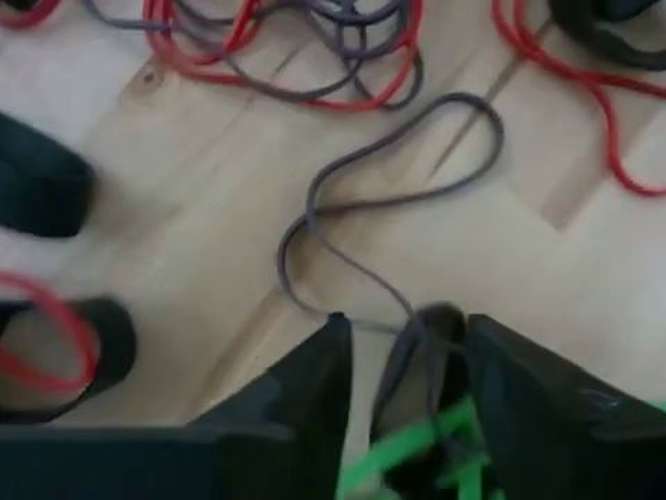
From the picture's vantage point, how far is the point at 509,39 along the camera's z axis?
13.4 centimetres

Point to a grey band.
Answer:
(383, 203)

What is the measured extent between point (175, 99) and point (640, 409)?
0.14 metres

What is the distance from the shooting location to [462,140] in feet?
0.45

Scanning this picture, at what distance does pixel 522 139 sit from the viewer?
0.14m

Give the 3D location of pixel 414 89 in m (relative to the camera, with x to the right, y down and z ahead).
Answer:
(0.025, -0.049, 0.136)

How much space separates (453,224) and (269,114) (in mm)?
65

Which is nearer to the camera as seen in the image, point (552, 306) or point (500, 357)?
point (500, 357)

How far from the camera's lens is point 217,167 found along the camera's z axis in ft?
0.45

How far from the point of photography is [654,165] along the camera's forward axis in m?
0.14

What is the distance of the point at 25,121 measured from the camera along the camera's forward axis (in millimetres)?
137

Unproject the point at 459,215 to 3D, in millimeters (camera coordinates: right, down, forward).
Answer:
(40, -11, 137)

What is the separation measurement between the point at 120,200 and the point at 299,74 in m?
0.07

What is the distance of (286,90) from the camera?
13.5cm

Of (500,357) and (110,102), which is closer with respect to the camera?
(500,357)

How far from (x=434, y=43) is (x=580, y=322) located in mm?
99

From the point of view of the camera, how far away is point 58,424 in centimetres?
14.4
